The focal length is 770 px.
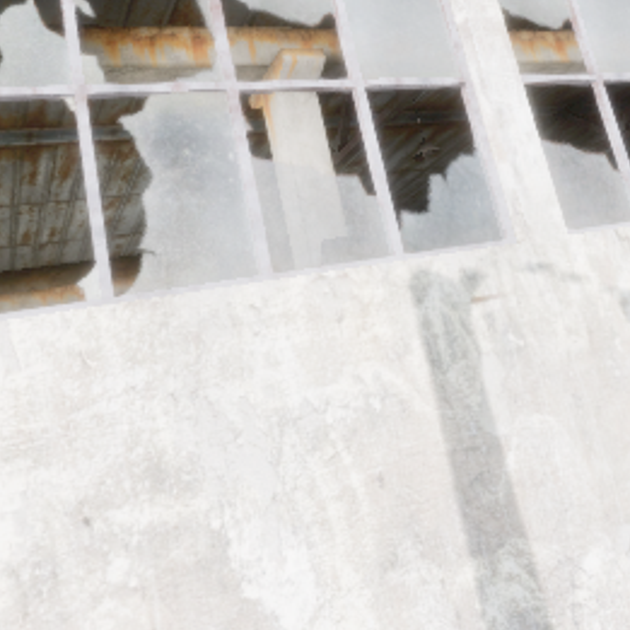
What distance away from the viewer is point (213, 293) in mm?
4436

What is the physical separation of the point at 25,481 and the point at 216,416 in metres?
0.94

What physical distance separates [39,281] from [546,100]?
46.7 ft

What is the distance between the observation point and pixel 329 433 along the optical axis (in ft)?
14.9

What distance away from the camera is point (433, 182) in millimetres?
21977

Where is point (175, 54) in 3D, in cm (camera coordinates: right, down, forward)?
(-143, -270, 772)

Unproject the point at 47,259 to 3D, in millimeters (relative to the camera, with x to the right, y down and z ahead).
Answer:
(-7077, -1665, 21400)

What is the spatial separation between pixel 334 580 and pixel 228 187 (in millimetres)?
14937

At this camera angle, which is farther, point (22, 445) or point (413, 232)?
point (413, 232)

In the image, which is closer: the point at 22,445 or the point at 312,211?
the point at 22,445

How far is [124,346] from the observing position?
4.23 m

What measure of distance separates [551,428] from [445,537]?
1008 millimetres

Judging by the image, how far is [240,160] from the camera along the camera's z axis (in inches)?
189

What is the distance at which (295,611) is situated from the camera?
14.2ft

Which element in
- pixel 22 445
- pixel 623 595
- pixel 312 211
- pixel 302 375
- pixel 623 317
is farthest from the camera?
pixel 312 211

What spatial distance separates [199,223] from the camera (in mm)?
21041

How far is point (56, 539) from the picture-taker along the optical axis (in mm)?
3989

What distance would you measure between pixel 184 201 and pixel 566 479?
15.1 metres

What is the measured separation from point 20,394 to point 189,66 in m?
4.74

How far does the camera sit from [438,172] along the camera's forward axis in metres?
21.1

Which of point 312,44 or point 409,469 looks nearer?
point 409,469

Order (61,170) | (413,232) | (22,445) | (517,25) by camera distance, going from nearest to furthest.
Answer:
1. (22,445)
2. (517,25)
3. (61,170)
4. (413,232)

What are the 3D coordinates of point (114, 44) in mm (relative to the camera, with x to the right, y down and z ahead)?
(-1983, -2717, 7520)
